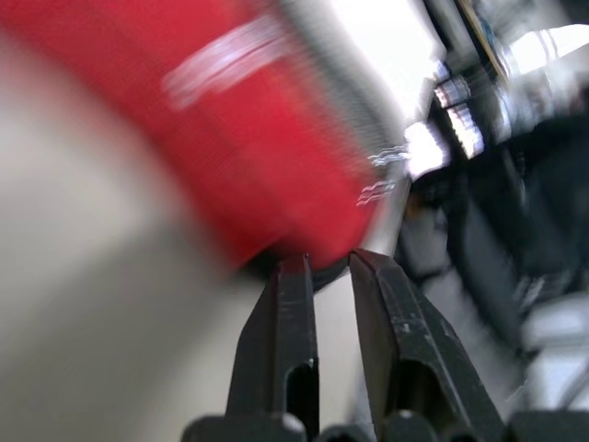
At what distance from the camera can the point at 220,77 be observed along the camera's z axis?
11.9cm

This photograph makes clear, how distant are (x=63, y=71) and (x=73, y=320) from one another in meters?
0.068

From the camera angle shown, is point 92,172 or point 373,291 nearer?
point 373,291

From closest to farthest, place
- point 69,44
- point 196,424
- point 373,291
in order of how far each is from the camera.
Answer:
1. point 196,424
2. point 373,291
3. point 69,44

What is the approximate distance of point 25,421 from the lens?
74mm

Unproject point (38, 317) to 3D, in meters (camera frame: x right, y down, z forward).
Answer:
(-0.058, 0.021, 0.081)

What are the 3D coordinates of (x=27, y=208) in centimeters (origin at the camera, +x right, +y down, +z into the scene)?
(-6.4, -0.3, 8.5)

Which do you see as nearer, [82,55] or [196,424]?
[196,424]

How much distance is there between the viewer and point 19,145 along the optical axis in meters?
0.089

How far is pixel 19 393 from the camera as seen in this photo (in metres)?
0.075

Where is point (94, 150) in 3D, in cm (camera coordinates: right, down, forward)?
(-5.7, -2.0, 10.3)

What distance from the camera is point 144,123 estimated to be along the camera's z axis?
0.360 ft

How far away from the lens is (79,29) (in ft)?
0.324

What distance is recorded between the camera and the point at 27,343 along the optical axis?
0.255 feet

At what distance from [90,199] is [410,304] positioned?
0.085m

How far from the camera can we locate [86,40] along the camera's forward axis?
0.100 metres

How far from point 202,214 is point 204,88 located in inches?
1.55

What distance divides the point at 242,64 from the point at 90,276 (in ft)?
0.276

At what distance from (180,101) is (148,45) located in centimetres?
1.8

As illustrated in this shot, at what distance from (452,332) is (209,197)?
3.14 inches

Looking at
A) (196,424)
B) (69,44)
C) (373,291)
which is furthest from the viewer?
(69,44)

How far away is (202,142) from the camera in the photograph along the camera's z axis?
111mm

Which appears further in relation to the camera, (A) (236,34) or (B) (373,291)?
(A) (236,34)
